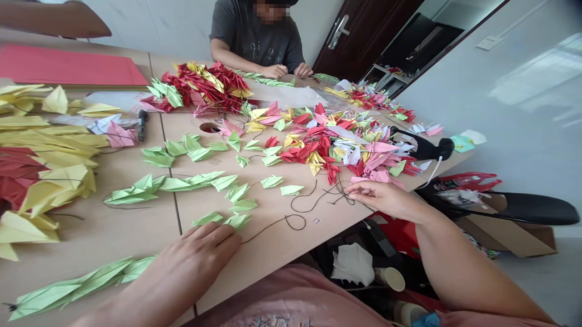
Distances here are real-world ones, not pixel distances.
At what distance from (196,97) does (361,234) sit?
90.0 cm

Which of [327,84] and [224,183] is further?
[327,84]

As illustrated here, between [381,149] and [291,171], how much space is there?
0.288 metres

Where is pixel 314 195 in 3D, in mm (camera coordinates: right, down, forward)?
(65, 95, 332)

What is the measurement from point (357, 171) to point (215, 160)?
0.379m

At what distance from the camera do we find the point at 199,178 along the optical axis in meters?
0.265

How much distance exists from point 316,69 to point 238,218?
2.201 metres

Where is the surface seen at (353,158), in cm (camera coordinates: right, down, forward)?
(19.6, -2.0, 41.4)

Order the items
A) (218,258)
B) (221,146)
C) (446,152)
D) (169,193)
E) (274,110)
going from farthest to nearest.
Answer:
(446,152) → (274,110) → (221,146) → (169,193) → (218,258)

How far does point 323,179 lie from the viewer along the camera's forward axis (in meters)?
0.370

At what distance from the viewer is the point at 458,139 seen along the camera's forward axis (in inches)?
31.88

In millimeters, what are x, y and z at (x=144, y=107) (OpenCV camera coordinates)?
(-355, -189, 357)

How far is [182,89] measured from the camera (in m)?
0.400

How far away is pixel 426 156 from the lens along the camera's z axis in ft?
1.994

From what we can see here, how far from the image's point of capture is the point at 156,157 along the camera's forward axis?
0.884 ft

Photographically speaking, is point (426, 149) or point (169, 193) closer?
point (169, 193)

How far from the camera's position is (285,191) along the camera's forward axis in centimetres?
30.8

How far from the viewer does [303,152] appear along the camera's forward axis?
0.366 m

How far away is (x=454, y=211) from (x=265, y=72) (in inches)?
62.32

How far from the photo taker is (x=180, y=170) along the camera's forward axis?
283 mm

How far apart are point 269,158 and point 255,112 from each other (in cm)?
21.7

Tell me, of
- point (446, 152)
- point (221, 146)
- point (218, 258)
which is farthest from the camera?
point (446, 152)

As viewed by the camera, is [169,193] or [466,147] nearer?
[169,193]
